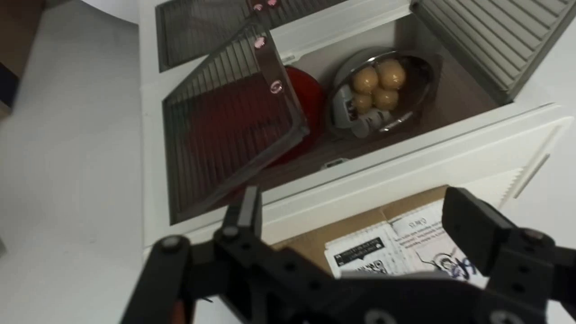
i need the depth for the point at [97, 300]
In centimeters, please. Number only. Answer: 65.7
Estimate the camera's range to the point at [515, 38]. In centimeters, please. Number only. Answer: 32.1
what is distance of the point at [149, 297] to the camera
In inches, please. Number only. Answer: 3.4
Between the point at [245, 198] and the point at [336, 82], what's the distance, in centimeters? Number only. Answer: 43.6
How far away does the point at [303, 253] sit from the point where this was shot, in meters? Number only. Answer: 0.391
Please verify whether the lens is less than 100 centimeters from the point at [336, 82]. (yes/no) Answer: Yes.
